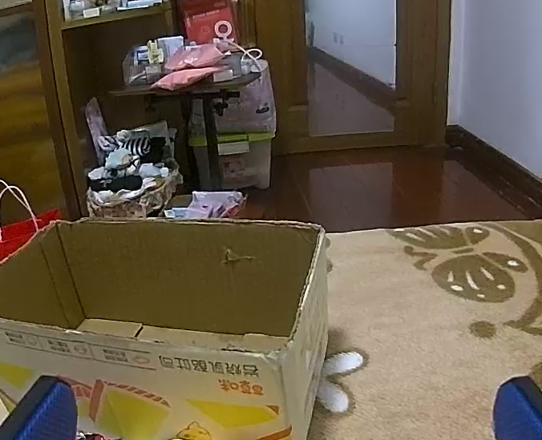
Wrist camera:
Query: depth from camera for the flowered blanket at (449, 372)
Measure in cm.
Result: Somewhere near 35.3 cm.
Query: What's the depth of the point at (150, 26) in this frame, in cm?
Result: 150.9 cm from the camera.
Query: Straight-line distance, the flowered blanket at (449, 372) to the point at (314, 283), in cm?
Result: Straight line: 14.0 cm.
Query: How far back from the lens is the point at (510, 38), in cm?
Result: Close to 163.3 cm.
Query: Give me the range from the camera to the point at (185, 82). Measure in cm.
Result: About 120.8 cm.
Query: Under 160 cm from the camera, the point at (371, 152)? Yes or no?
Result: No
